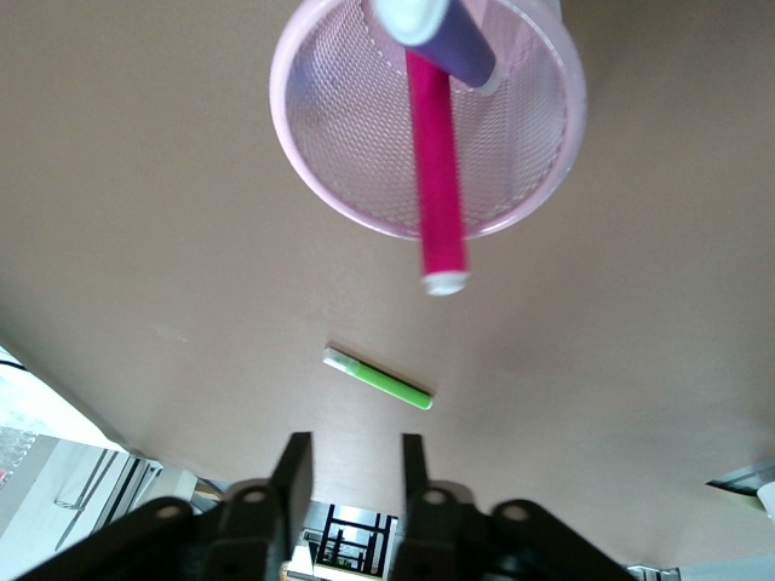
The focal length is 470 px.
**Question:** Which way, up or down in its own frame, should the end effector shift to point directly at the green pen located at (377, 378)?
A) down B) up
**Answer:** A

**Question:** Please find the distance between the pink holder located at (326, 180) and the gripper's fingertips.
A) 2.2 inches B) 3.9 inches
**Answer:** B

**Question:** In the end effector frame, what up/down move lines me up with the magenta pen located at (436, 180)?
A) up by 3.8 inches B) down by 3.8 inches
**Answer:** A

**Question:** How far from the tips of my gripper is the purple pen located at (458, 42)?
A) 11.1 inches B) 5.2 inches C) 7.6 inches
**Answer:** B

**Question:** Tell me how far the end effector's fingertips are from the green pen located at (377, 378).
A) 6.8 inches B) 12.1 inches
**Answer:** B

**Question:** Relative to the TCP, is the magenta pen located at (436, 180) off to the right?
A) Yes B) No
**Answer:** A

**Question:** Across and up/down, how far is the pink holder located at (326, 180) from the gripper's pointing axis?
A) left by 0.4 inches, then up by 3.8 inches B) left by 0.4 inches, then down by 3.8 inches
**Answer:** A

